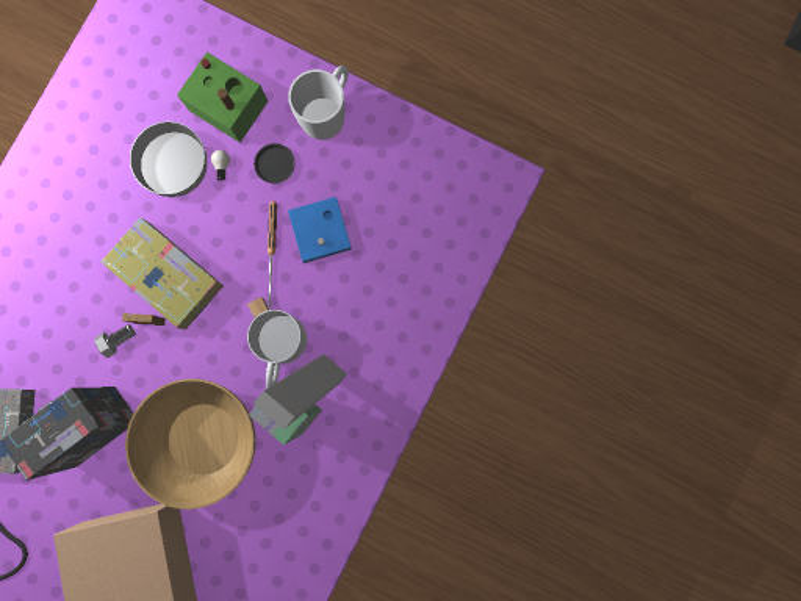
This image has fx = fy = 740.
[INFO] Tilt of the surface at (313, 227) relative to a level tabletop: 0 deg
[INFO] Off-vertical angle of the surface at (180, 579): 0 deg
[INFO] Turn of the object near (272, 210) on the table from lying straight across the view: 89 deg
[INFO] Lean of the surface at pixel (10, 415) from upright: 89 deg
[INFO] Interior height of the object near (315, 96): 3 inches
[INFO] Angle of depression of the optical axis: 84 deg
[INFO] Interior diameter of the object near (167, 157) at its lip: 4 inches
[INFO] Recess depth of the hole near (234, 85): 1 inch
